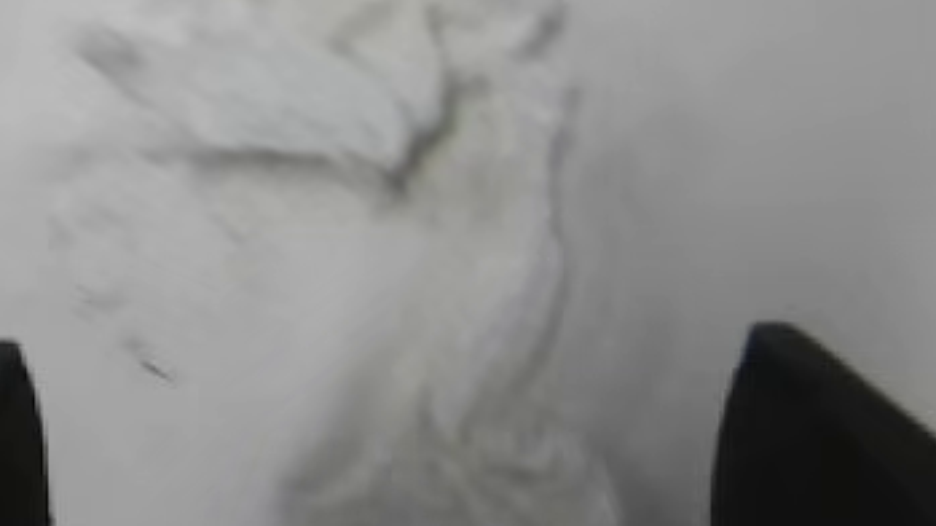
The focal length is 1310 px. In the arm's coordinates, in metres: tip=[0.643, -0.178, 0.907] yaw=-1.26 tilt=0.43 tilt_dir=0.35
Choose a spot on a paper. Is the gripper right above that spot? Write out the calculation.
Paper: pixel (403, 269)
Spot straight below the gripper: (384, 309)
Gap right in the image: about 0.003 m
Gap up in the image: about 0.007 m
Image right, in the arm's axes = (cos(yaw), sin(yaw)) = (cos(-1.26), sin(-1.26)) = (0.306, -0.952)
Image up, in the arm's axes = (-sin(yaw), cos(yaw)) = (0.952, 0.306)
Move = gap right * image right + gap up * image up = 0.003 * (0.306, -0.952) + 0.007 * (0.952, 0.306) = (0.008, -0.001) m
New position = tip + move = (0.643, -0.178) + (0.008, -0.001) = (0.651, -0.179) m
Distance to move = sqrt(0.008^2 + (-0.001)^2) = 0.008 m
Lined up (within 0.02 m)? 0.008 < 0.02, so yes
